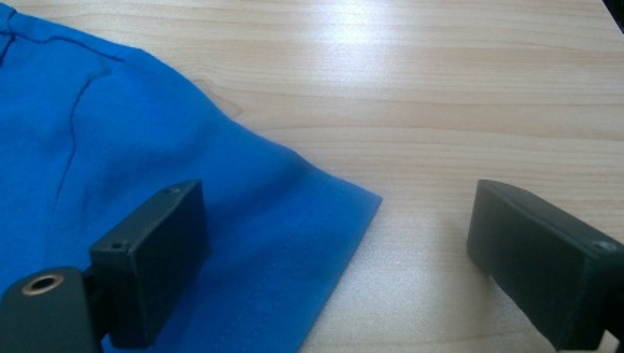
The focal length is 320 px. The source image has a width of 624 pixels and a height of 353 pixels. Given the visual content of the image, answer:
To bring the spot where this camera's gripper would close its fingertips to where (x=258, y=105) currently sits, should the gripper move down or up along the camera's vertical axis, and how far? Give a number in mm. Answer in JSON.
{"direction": "up", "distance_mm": 35}

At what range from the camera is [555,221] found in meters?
0.07

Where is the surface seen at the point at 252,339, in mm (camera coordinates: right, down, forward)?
(-14, 39, 76)

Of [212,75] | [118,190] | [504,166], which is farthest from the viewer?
[212,75]

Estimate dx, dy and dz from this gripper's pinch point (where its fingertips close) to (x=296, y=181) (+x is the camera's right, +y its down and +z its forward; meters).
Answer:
(-0.013, -0.005, -0.016)

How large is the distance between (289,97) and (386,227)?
0.214ft

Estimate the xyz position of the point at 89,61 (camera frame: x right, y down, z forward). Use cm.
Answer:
(-8.8, -4.6, 12.6)

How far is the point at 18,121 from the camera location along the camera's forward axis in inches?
4.20

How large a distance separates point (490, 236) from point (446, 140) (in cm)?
5.2

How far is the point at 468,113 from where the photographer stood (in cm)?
12.7

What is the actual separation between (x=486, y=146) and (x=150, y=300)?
4.66 inches

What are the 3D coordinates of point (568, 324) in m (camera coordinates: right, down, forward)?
(0.048, 0.028, 0.060)

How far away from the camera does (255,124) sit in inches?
4.93

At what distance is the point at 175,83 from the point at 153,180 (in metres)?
0.04

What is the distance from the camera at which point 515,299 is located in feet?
0.24

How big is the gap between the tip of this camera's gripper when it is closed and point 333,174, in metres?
0.008

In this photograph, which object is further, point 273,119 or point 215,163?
point 273,119

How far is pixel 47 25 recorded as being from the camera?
0.483 feet

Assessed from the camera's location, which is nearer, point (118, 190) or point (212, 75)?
point (118, 190)

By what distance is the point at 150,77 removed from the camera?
0.387ft

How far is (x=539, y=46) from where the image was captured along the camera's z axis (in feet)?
0.48

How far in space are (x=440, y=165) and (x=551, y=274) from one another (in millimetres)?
58

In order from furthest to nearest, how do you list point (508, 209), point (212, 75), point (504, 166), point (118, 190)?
point (212, 75), point (504, 166), point (118, 190), point (508, 209)

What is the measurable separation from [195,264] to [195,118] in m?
0.05

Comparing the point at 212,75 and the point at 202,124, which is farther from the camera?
the point at 212,75

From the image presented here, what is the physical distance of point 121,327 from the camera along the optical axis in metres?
0.06

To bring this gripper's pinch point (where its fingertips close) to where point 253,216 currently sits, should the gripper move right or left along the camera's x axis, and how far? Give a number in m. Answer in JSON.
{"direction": "left", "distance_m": 0.025}
